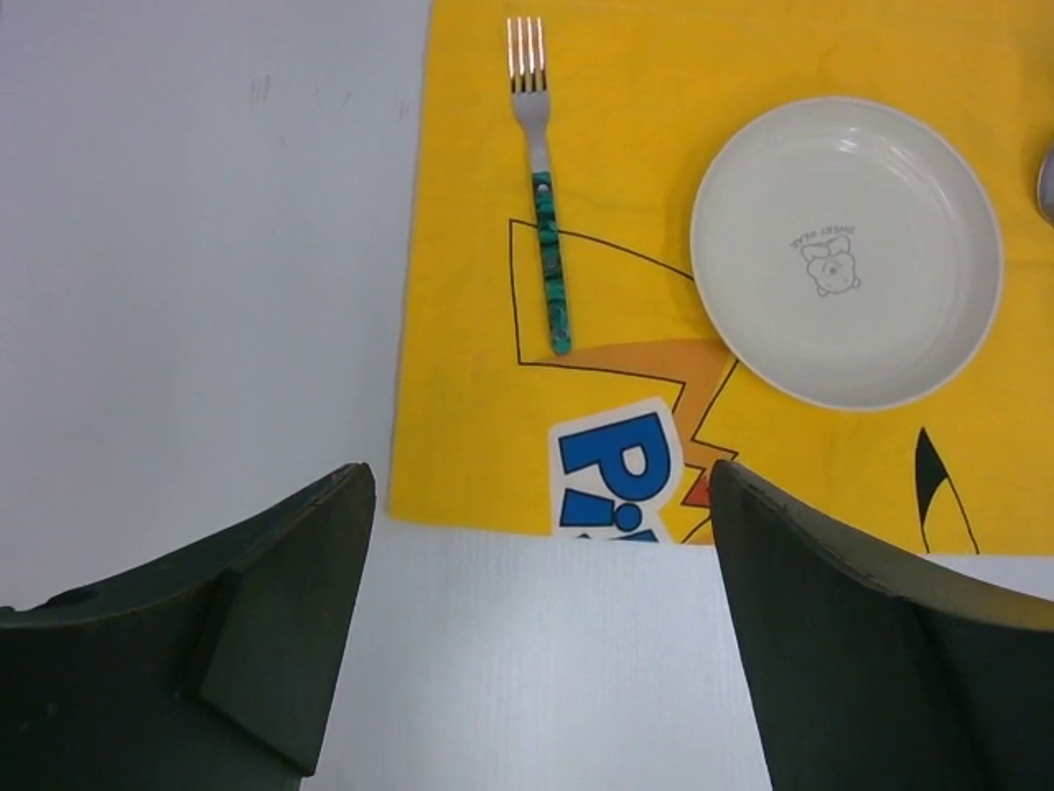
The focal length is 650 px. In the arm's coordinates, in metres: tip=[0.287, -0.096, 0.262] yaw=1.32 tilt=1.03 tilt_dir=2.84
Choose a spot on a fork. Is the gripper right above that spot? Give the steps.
Fork: at (529, 81)
Where the gripper would land: (511, 490)
Gap right in the picture: about 0.010 m
Gap up in the picture: about 0.262 m
Picture right, in the arm's axes = (cos(yaw), sin(yaw)) = (cos(1.32), sin(1.32)) = (0.248, 0.969)
Picture up, in the arm's axes = (-sin(yaw), cos(yaw)) = (-0.969, 0.248)
Move = gap right * picture right + gap up * picture up = 0.010 * (0.248, 0.969) + 0.262 * (-0.969, 0.248) = (-0.251, 0.075) m
Target = tip + move = (0.287, -0.096) + (-0.251, 0.075) = (0.036, -0.021) m
Length of the move = sqrt((-0.251)^2 + 0.075^2) = 0.262 m
Lined up (within 0.02 m)? 0.262 >= 0.02, so no
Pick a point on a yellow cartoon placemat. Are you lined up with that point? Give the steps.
Yellow cartoon placemat: at (598, 440)
Where the gripper would land: (511, 490)
Gap right in the picture: about 0.053 m
Gap up in the picture: about 0.030 m
Picture right, in the arm's axes = (cos(yaw), sin(yaw)) = (cos(1.32), sin(1.32)) = (0.248, 0.969)
Picture up, in the arm's axes = (-sin(yaw), cos(yaw)) = (-0.969, 0.248)
Move = gap right * picture right + gap up * picture up = 0.053 * (0.248, 0.969) + 0.030 * (-0.969, 0.248) = (-0.016, 0.059) m
Target = tip + move = (0.287, -0.096) + (-0.016, 0.059) = (0.271, -0.037) m
Length of the move = sqrt((-0.016)^2 + 0.059^2) = 0.061 m
Lined up (within 0.02 m)? 0.061 >= 0.02, so no
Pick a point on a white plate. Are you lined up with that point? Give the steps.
White plate: at (847, 246)
Where the gripper would land: (511, 490)
Gap right in the picture: about 0.216 m
Gap up in the picture: about 0.156 m
Picture right, in the arm's axes = (cos(yaw), sin(yaw)) = (cos(1.32), sin(1.32)) = (0.248, 0.969)
Picture up, in the arm's axes = (-sin(yaw), cos(yaw)) = (-0.969, 0.248)
Move = gap right * picture right + gap up * picture up = 0.216 * (0.248, 0.969) + 0.156 * (-0.969, 0.248) = (-0.098, 0.248) m
Target = tip + move = (0.287, -0.096) + (-0.098, 0.248) = (0.189, 0.152) m
Length of the move = sqrt((-0.098)^2 + 0.248^2) = 0.267 m
Lined up (within 0.02 m)? 0.267 >= 0.02, so no
